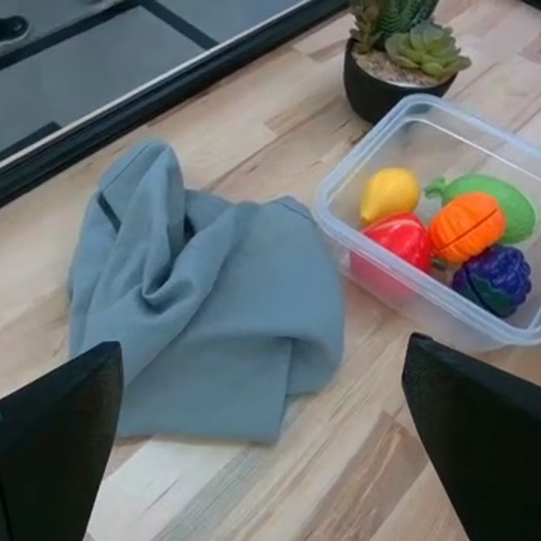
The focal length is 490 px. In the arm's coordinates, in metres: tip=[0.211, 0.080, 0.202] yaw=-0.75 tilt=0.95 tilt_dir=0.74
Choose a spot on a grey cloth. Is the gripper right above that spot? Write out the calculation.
Grey cloth: pixel (196, 301)
Where the gripper would land: (198, 510)
Gap right in the picture ≈ -0.007 m
Gap up in the picture ≈ 0.100 m
Picture right, in the arm's axes = (cos(yaw), sin(yaw)) = (cos(-0.75), sin(-0.75)) = (0.732, -0.682)
Picture up, in the arm's axes = (-sin(yaw), cos(yaw)) = (0.682, 0.732)
Move = gap right * picture right + gap up * picture up = -0.007 * (0.732, -0.682) + 0.100 * (0.682, 0.732) = (0.063, 0.078) m
New position = tip + move = (0.211, 0.080) + (0.063, 0.078) = (0.274, 0.158) m
Distance to move = sqrt(0.063^2 + 0.078^2) = 0.100 m
Lined up (within 0.02 m)? 0.100 >= 0.02, so no
